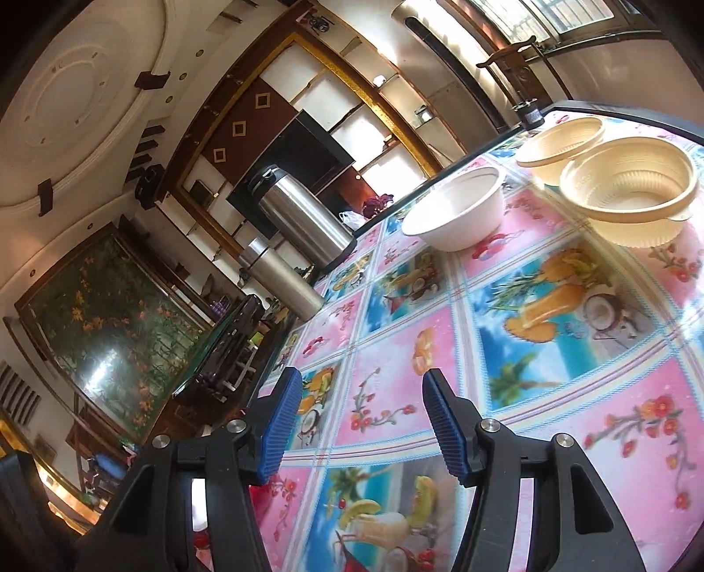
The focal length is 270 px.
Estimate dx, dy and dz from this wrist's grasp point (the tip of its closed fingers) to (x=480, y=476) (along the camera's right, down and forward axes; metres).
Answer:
(0.033, 0.013, -0.070)

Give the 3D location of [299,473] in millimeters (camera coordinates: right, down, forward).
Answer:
(-59, 169, 226)

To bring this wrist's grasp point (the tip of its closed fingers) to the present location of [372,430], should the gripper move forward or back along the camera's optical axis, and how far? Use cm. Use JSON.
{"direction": "forward", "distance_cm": 8.2}

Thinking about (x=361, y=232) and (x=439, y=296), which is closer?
(x=439, y=296)

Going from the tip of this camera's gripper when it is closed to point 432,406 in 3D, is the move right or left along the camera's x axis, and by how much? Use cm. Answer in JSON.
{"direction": "right", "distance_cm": 2.8}

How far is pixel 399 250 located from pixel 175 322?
3.377 m

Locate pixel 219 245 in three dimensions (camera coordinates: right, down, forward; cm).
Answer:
(-167.6, -68.8, 290.7)

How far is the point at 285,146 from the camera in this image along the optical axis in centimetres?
208.2

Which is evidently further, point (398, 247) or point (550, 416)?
point (398, 247)

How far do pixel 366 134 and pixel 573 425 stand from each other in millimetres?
2504

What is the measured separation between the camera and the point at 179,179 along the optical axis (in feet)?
7.765

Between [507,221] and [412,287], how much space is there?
5.65 inches

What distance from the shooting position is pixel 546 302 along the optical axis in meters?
0.170

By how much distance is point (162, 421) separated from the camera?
6.804 ft

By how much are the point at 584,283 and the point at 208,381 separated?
5.919ft

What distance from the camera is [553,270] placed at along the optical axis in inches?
7.16

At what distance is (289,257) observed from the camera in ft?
9.710

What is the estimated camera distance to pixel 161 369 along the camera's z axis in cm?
242.3

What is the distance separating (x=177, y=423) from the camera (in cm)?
219.2

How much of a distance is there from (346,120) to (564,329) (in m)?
2.480

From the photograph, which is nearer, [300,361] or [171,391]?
[300,361]

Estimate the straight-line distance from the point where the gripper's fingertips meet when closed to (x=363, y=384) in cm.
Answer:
14.6

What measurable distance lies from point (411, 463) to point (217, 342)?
1.806 m

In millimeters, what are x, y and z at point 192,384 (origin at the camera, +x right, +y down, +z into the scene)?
(-1106, 542, 1502)

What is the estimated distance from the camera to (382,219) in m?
0.684

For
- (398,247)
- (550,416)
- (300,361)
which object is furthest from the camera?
(398,247)

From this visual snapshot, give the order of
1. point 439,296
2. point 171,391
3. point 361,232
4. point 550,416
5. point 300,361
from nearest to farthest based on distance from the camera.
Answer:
1. point 550,416
2. point 439,296
3. point 300,361
4. point 361,232
5. point 171,391
